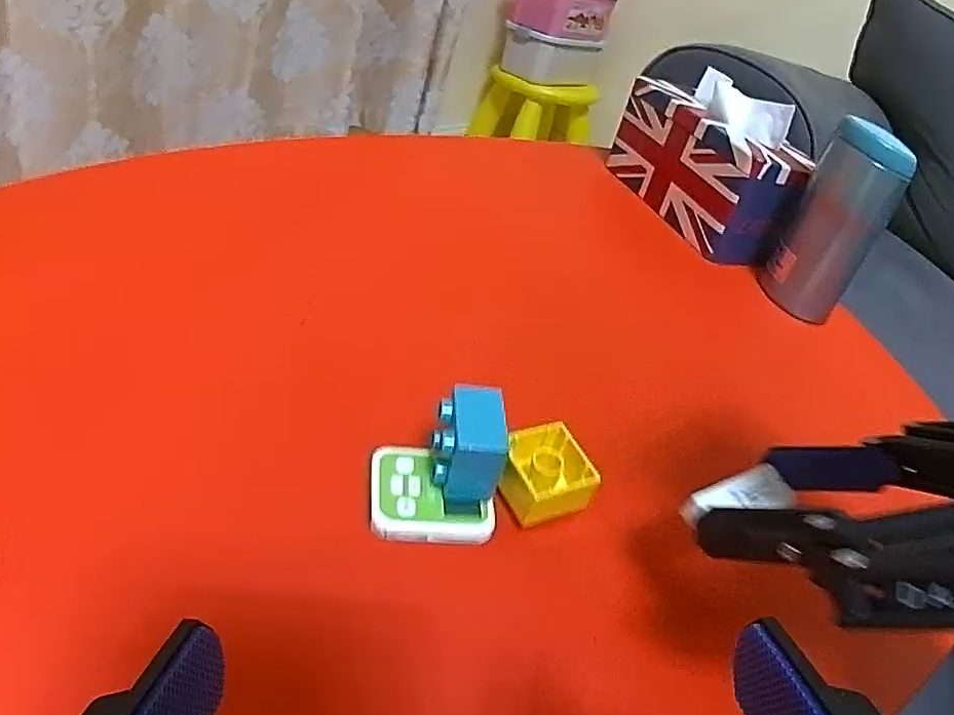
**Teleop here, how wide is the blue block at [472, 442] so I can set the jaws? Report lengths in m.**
I'd estimate 0.028 metres.

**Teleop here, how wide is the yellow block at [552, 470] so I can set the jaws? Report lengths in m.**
I'd estimate 0.038 metres.

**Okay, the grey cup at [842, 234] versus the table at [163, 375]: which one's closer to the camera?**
The table is the nearer one.

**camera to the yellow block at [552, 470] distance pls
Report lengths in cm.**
It's 25.2 centimetres away.

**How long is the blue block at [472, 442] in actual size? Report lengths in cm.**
Estimated 4.9 centimetres.

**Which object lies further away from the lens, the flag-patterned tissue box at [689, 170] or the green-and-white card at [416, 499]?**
The flag-patterned tissue box, I'd say.

